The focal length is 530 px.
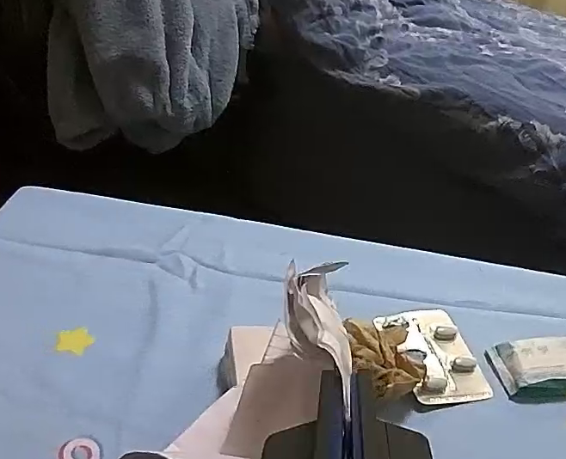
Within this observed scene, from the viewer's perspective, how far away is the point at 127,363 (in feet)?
0.916

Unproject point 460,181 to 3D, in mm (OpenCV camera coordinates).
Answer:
(232, -64, 666)

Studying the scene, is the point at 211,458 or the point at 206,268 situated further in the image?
the point at 206,268

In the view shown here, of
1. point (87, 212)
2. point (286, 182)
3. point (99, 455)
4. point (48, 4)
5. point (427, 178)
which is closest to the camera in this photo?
point (99, 455)

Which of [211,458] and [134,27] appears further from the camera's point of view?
[134,27]

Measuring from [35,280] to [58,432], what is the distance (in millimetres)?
122

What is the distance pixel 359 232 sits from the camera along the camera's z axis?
0.824 meters

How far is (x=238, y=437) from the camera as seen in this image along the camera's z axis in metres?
0.133

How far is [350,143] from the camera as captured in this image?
0.772 metres

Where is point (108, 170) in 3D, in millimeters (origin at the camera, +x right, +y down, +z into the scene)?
(-265, -90, 767)

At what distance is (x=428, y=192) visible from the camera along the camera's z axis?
0.708 meters

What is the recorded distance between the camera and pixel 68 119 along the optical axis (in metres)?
0.623

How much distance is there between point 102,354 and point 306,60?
0.606 meters

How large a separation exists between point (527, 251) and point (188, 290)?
0.474 meters

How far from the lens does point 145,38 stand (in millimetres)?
592

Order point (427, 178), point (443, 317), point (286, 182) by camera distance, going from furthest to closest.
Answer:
point (286, 182) → point (427, 178) → point (443, 317)

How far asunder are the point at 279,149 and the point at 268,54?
0.532 ft

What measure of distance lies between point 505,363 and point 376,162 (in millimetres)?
483

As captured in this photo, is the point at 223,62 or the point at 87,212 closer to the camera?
the point at 87,212

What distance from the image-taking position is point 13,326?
28.6cm

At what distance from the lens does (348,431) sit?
0.103 m

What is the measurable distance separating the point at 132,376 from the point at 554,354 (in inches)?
10.33

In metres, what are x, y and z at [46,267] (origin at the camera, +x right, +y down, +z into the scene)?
(-0.163, 0.025, 0.335)
